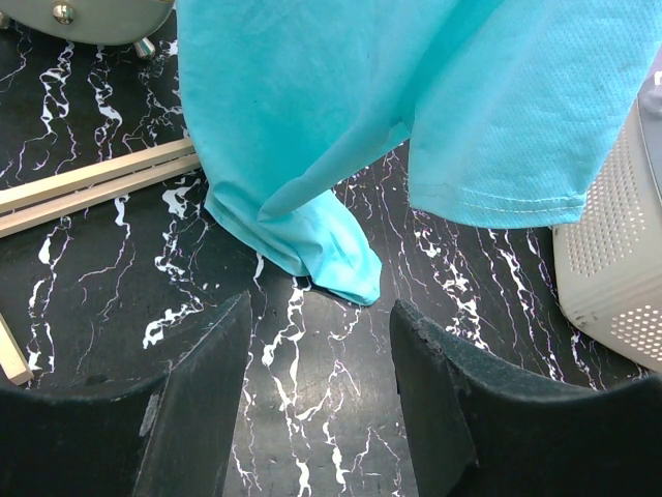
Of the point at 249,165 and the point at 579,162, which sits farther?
the point at 249,165

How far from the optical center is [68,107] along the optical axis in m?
0.449

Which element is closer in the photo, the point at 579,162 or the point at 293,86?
the point at 579,162

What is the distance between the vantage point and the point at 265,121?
1.112 feet

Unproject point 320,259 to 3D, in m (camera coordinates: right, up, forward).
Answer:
(-0.004, -0.008, 0.420)

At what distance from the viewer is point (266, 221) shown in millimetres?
397

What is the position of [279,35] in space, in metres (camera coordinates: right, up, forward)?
(-0.031, 0.151, 0.282)

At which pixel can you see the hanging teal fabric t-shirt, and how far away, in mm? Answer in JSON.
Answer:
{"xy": [341, 93], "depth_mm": 269}

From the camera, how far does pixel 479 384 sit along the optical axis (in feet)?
0.228

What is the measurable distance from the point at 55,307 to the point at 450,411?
372 millimetres

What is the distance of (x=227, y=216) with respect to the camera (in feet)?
1.406

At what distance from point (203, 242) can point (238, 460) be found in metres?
0.209

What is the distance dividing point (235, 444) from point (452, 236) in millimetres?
374

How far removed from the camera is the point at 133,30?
473 mm

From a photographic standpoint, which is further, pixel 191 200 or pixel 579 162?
pixel 191 200

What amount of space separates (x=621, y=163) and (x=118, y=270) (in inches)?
24.26

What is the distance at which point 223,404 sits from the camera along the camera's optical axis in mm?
112

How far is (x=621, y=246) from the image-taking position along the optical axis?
473mm
